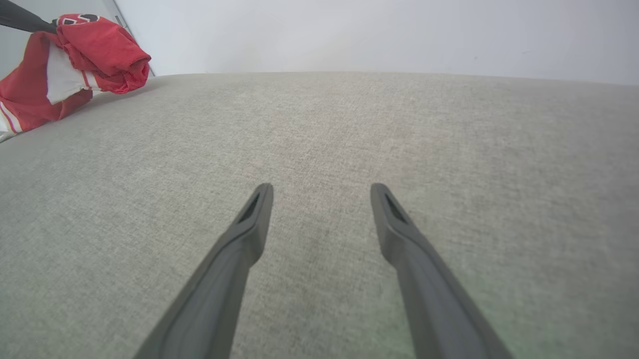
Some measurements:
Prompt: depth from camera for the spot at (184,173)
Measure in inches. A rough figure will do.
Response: 7

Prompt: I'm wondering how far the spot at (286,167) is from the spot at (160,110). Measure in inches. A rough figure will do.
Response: 8

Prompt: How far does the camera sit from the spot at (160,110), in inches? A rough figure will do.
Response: 11

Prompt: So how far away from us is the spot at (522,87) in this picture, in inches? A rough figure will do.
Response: 9

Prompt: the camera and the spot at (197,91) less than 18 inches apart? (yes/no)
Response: yes

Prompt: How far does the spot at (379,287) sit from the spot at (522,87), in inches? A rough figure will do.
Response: 10

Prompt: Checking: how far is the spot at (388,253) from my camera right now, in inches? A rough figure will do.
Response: 3

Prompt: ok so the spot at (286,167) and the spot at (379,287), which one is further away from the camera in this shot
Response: spot at (286,167)

